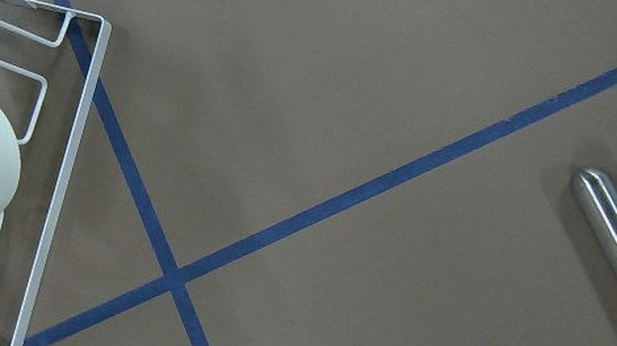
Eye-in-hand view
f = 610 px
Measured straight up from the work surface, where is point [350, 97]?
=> It's 0.0 centimeters up.
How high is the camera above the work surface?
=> It's 39.1 centimeters up.
